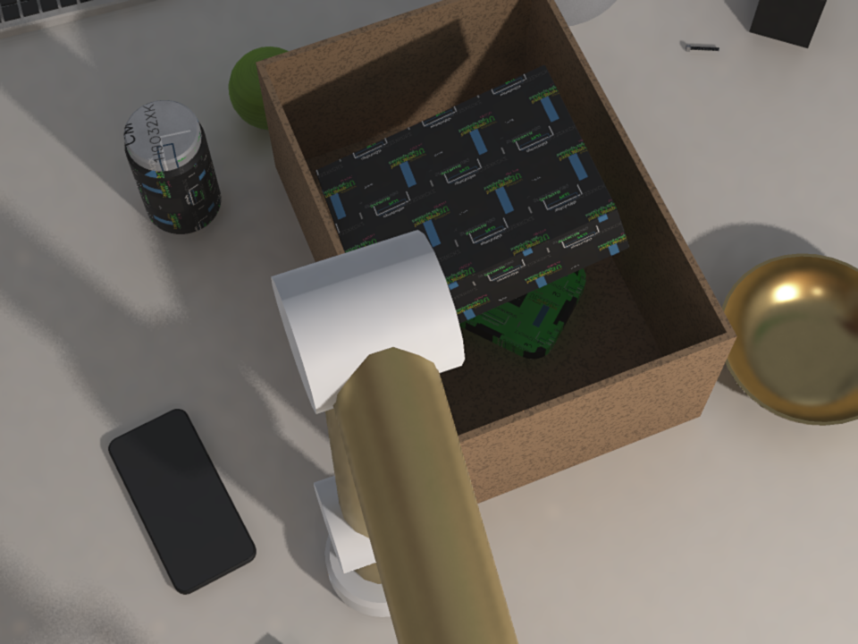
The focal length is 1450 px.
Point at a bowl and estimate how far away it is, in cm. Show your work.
Pixel: (797, 337)
Edge pixels: (790, 254), (790, 420)
Apparent span = 420 - 254 = 166 px
True span: about 15.2 cm
Depth = focal length * true span / apparent span = 1450 * 15.2 / 166 = 132.8 cm
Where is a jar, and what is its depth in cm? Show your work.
Pixel: (172, 166)
Edge pixels: (135, 179), (209, 154)
Apparent span = sqrt((209 - 135)^2 + (179 - 154)^2) = 78 px
True span: about 6.8 cm
Depth = focal length * true span / apparent span = 1450 * 6.8 / 78 = 126.4 cm
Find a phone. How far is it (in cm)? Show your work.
Pixel: (181, 501)
Edge pixels: (143, 423), (220, 577)
Apparent span = sqrt((220 - 143)^2 + (577 - 423)^2) = 172 px
True span: about 15.4 cm
Depth = focal length * true span / apparent span = 1450 * 15.4 / 172 = 129.8 cm
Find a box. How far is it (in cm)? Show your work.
Pixel: (483, 194)
Edge pixels: (428, 118), (512, 299)
Apparent span = sqrt((512 - 428)^2 + (299 - 118)^2) = 200 px
True span: about 16.8 cm
Depth = focal length * true span / apparent span = 1450 * 16.8 / 200 = 121.8 cm
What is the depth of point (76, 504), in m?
1.236
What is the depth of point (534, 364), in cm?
128.7
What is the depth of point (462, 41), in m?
1.306
